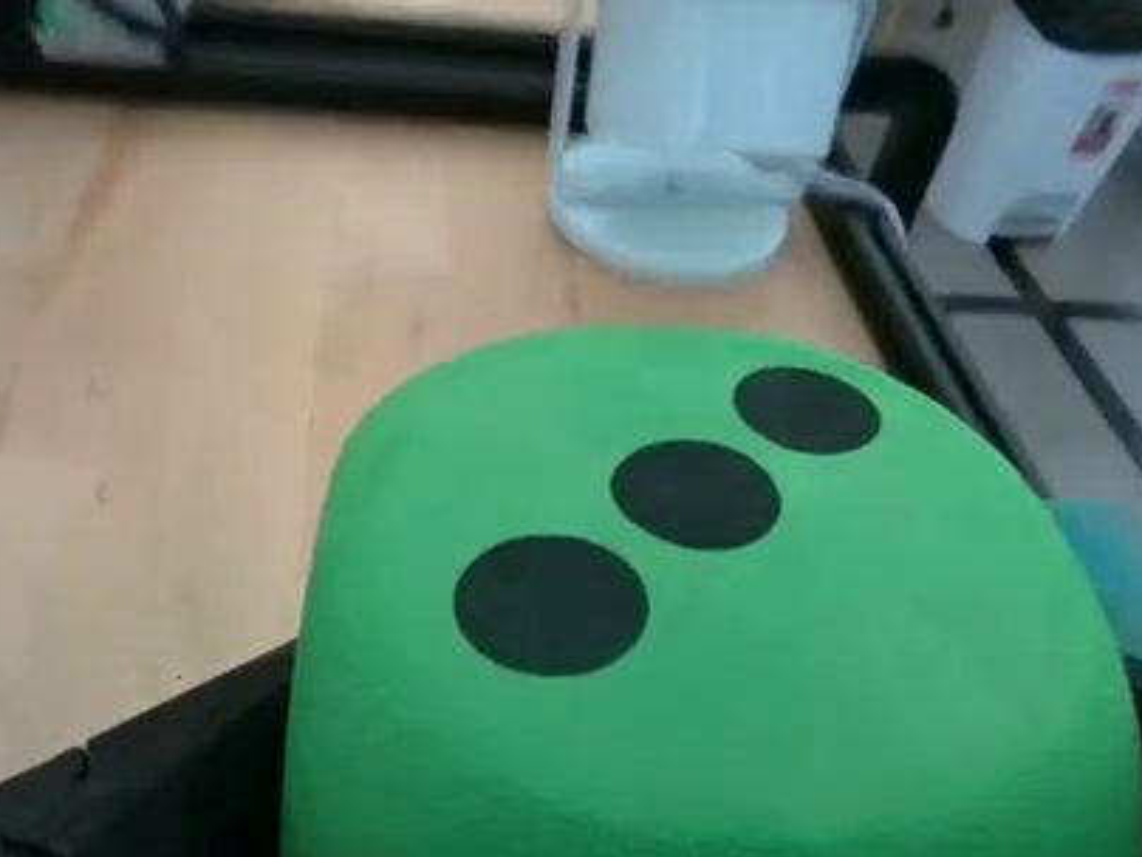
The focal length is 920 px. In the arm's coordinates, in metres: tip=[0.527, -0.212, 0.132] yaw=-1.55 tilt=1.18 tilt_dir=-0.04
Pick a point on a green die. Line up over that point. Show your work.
Green die: pixel (716, 745)
Spot straight below the gripper: (679, 671)
Gap right in the picture ≈ -0.006 m, after correcting for the viewing angle (in raw pixels, the point is right of the landing spot)
Gap up in the picture ≈ -0.028 m
Picture right, in the arm's axes = (cos(yaw), sin(yaw)) = (cos(-1.55), sin(-1.55)) = (0.021, -1.000)
Picture up, in the arm's axes = (-sin(yaw), cos(yaw)) = (1.000, 0.021)
Move = gap right × picture right + gap up × picture up = -0.006 × (0.021, -1.000) + (-0.028) × (1.000, 0.021) = (-0.028, 0.005) m
Goal = tip + move = (0.527, -0.212) + (-0.028, 0.005) = (0.499, -0.207) m
Length of the move = √((-0.028)² + 0.005²) = 0.028 m
Already lined up (within 0.02 m)? 0.028 ≥ 0.02, so no
